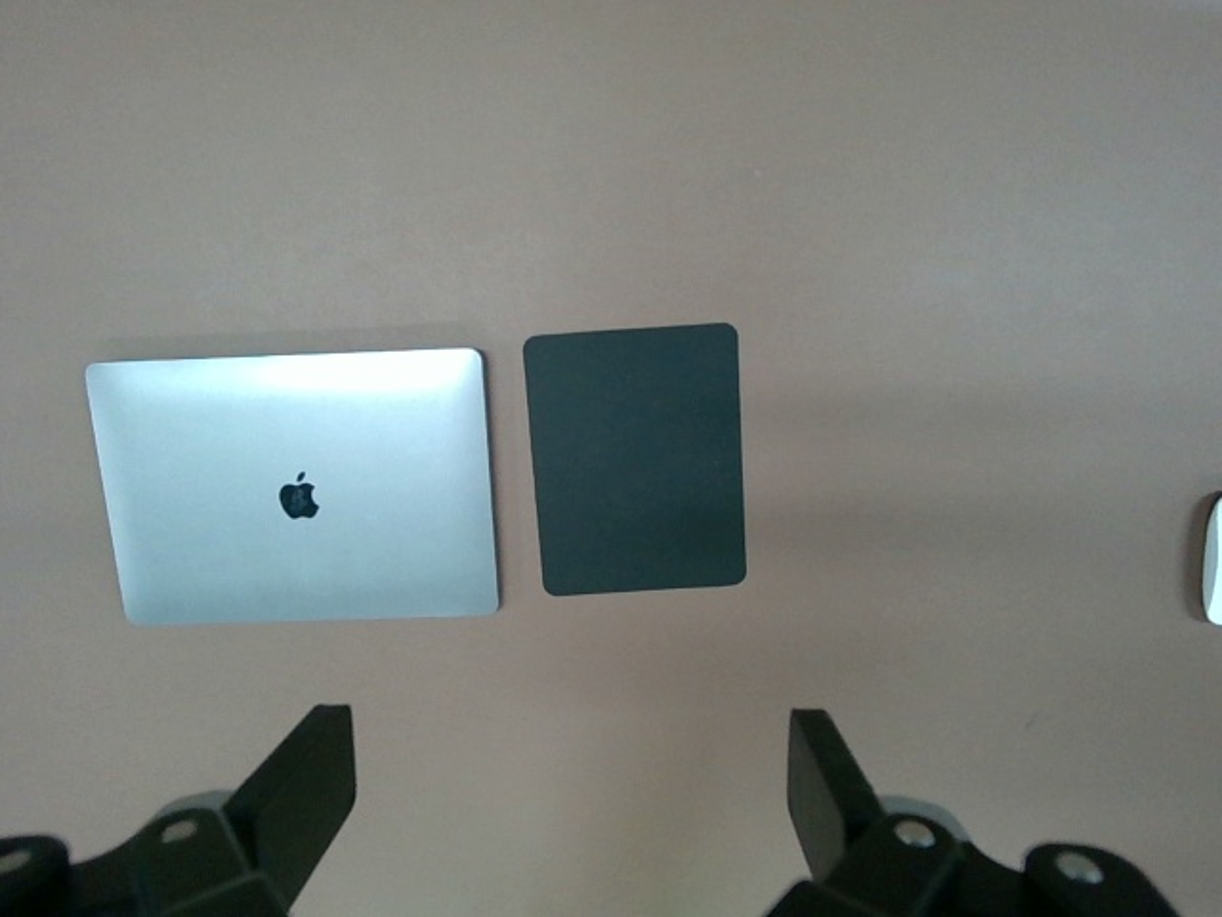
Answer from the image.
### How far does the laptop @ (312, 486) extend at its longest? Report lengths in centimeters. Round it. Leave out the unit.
30

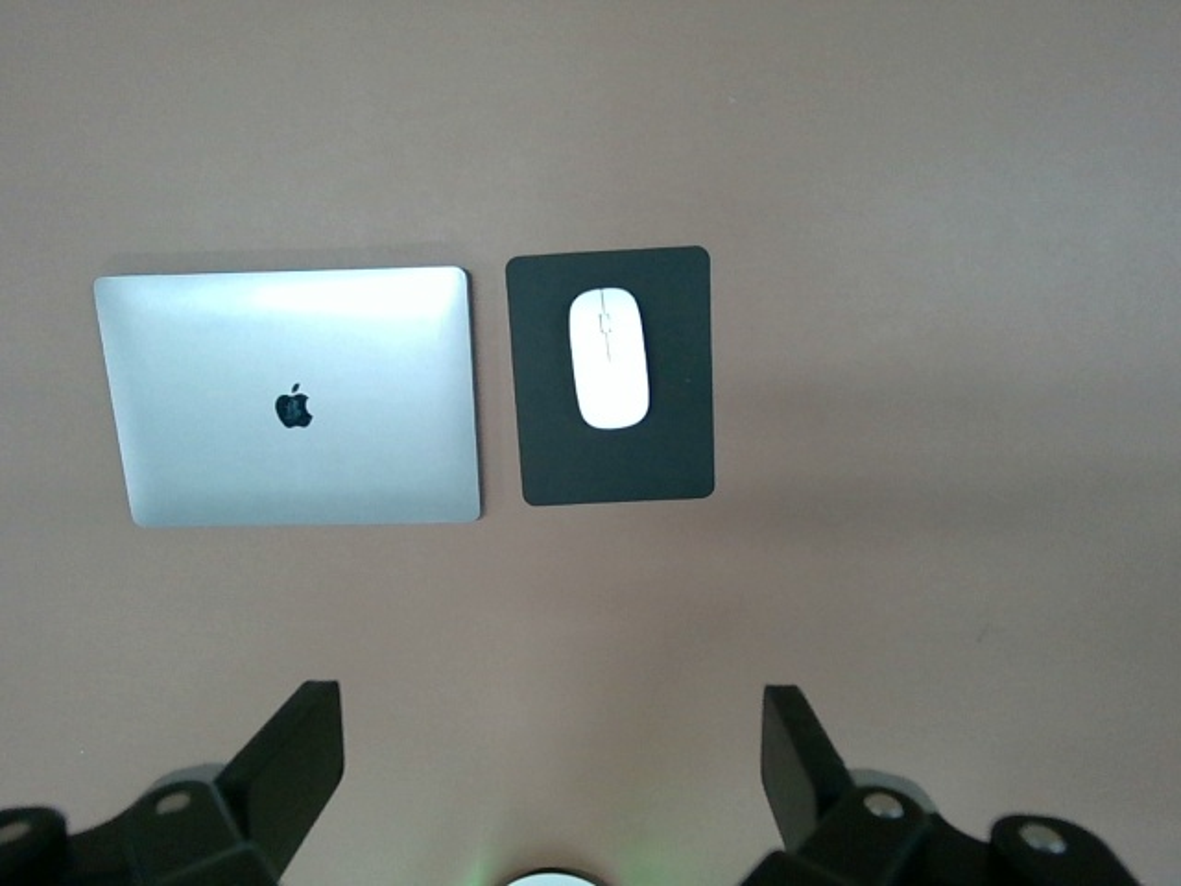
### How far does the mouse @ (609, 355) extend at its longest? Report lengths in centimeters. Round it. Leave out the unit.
11

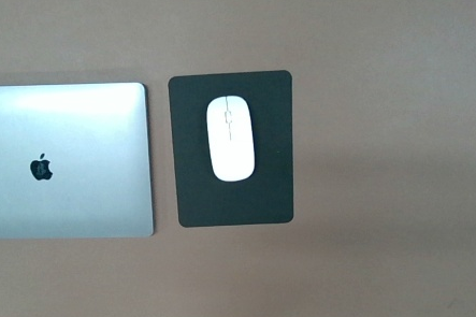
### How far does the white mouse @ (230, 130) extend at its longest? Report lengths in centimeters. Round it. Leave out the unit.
11

